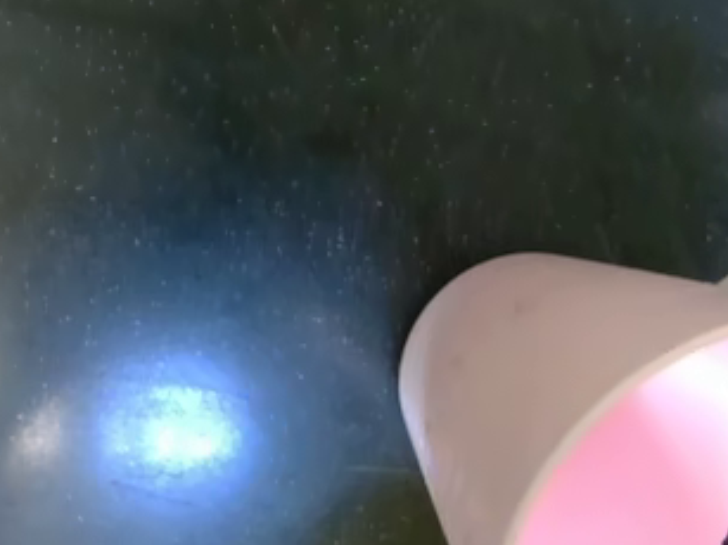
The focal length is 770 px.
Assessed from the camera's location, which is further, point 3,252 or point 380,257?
point 380,257

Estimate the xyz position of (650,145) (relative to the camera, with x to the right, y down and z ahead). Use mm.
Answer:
(70, -31, 197)

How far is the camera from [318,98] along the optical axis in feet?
0.555

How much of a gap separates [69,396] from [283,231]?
60 mm

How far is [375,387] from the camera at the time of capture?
0.185 meters

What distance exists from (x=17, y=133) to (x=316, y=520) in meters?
0.112

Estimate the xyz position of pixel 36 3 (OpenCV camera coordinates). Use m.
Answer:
(-0.064, -0.052, 0.148)

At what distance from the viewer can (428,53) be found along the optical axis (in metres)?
0.175

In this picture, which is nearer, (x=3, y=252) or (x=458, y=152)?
(x=3, y=252)

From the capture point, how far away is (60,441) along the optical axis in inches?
6.49

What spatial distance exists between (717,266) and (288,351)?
11.8 centimetres

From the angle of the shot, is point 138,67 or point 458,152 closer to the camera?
point 138,67

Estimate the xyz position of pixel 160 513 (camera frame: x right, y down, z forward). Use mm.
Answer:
(-48, 57, 175)

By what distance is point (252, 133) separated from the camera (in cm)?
16.6

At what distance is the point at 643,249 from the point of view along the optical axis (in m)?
0.202

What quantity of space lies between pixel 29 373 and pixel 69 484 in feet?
0.092

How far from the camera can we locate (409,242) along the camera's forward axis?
0.595ft

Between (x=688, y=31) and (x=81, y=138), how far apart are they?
144mm

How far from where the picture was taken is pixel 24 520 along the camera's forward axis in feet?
0.542

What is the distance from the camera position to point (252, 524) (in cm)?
18.2

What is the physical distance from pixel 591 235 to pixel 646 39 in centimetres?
4.8
